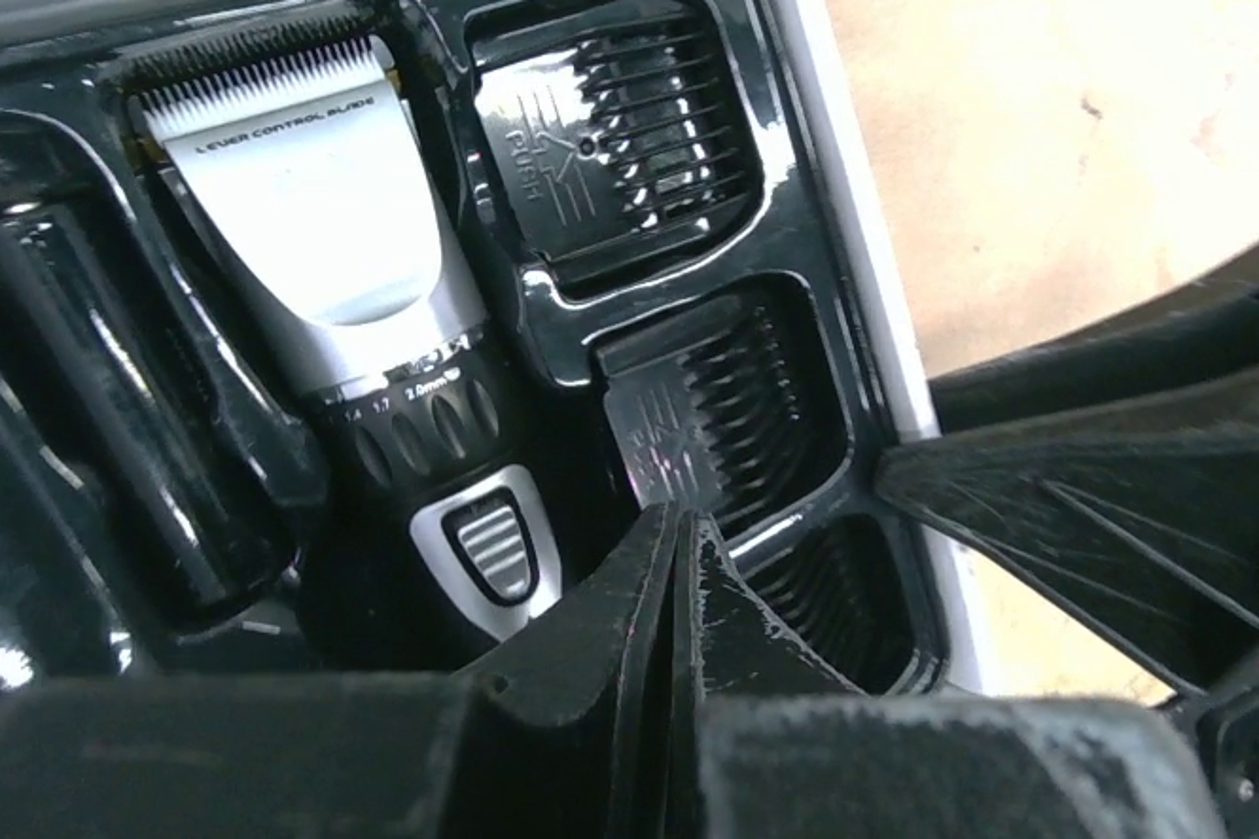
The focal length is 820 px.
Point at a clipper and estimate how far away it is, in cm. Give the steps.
Location: (283, 133)
Edge pixels: (286, 372), (477, 295)
Size in the image = √((477 - 286)² + (372 - 295)²) = 206 px
Actual size ≈ 3.4 cm
Distance from the camera = focal length × actual size / size in the image = 820 × 3.4 / 206 = 13.5 cm
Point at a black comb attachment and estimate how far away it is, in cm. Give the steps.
Location: (606, 101)
Edge pixels: (578, 13), (660, 258)
Size in the image = √((660 - 578)² + (258 - 13)²) = 258 px
Actual size ≈ 4.7 cm
Distance from the camera = focal length × actual size / size in the image = 820 × 4.7 / 258 = 14.9 cm
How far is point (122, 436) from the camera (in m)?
0.128
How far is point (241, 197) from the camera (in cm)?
12.9
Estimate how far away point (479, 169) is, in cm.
14.4
